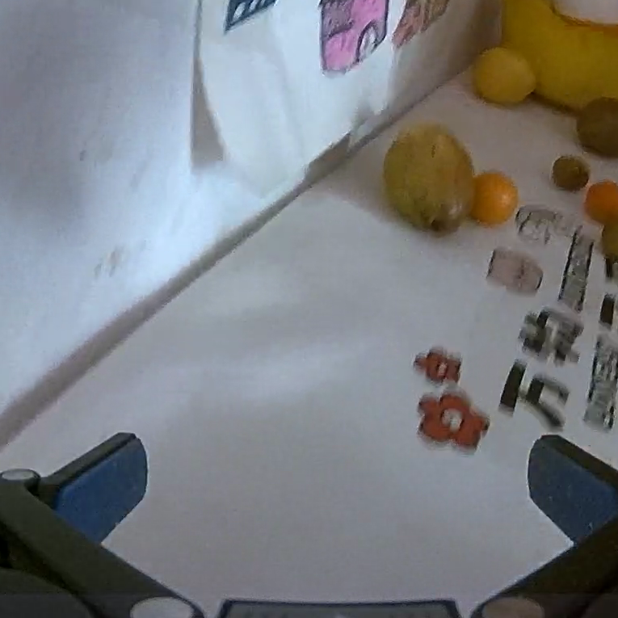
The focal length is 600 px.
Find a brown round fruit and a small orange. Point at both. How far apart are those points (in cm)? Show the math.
Brown round fruit: pixel (607, 129), depth ≈ 47.6 cm
Small orange: pixel (495, 203), depth ≈ 35.6 cm
Offset in the image plane ≈ 16.7 cm
Depth offset = 47.6 - 35.6 = 12.0 cm
Total distance = √(offset in the image plane² + depth offset²) = √(16.7² + 12.0²) = 20.6 cm
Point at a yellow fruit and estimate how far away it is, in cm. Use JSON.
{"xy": [500, 75], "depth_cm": 52.1}
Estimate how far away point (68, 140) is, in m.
0.18
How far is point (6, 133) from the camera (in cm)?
15.5
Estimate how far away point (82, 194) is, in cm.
19.8
